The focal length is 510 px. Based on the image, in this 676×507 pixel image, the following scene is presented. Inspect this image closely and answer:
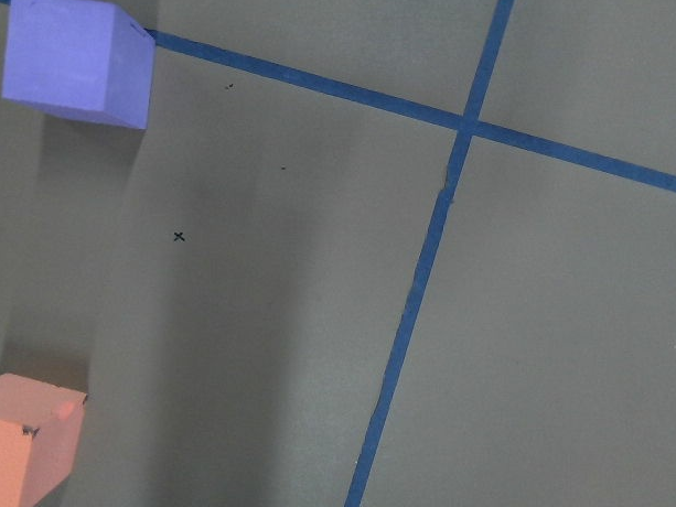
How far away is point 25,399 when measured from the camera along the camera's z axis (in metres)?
0.328

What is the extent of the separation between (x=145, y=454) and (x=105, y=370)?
0.065 metres

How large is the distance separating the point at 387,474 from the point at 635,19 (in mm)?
346

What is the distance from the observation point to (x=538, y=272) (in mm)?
343

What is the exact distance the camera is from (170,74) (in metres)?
0.339

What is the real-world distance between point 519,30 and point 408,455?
0.295 m

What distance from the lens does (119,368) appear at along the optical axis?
0.354m

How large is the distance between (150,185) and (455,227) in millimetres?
208

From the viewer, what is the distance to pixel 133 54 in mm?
309

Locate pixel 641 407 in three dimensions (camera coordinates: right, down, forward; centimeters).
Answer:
(20.6, 10.5, 34.9)

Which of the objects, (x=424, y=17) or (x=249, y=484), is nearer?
(x=424, y=17)

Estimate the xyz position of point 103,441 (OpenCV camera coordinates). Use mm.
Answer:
(-165, 132, 358)

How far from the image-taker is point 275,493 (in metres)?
0.358

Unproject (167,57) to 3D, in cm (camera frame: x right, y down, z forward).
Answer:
(-11.4, -13.1, 33.9)

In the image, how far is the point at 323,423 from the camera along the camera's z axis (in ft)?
1.160

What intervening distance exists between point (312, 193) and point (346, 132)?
46 millimetres

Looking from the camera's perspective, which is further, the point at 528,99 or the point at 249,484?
the point at 249,484

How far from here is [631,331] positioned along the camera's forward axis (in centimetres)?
34.5

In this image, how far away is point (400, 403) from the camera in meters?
0.352

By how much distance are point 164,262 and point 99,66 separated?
130 millimetres
